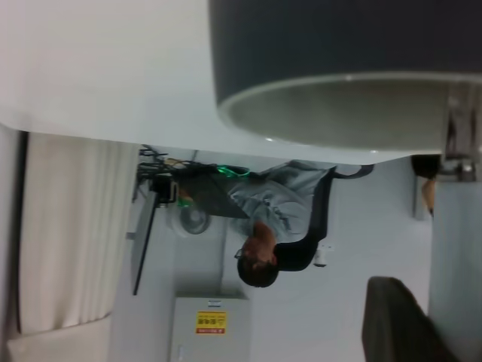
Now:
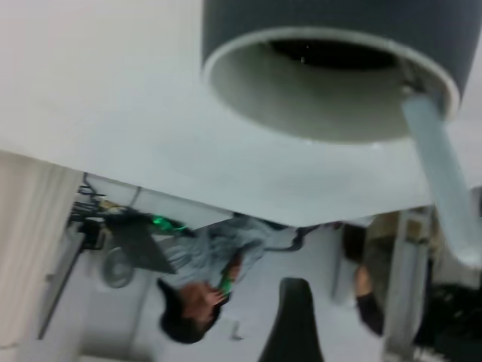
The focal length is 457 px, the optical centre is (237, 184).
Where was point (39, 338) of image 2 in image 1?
[134, 293]
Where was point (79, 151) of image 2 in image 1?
[127, 126]
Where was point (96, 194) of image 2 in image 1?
[158, 154]
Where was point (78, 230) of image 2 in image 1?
[150, 188]
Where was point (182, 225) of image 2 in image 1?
[246, 171]
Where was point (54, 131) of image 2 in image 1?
[98, 113]
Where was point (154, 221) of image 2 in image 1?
[219, 170]
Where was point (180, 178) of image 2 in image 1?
[232, 136]
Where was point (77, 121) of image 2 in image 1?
[117, 101]
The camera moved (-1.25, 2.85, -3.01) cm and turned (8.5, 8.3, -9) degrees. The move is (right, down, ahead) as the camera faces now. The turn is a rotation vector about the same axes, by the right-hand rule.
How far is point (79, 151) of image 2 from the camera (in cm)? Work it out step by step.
Match in image 1: (127, 126)
Lens distortion: small
With the camera's turn undone = (127, 126) rotated by (-8.5, -8.3, 9) degrees = (61, 171)
Shift in y = 171 - 151 = 20 px
Pixels from centre = 171 - 184 = -13 px
Depth = (focal length × move down - pixels from centre × move ahead) / shift = (457 × 2.85 - (-13) × (-3.01)) / 20 = (1302.45 - 39.13) / 20 = 1263.32 / 20 = 63.2 cm
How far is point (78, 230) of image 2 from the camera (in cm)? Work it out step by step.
Match in image 1: (150, 188)
Lens distortion: small
With the camera's turn undone = (150, 188) rotated by (-8.5, -8.3, 9) degrees = (73, 238)
Shift in y = 238 - 230 = 8 px, too small to triangulate
Estimated depth ≈ 179.1 cm
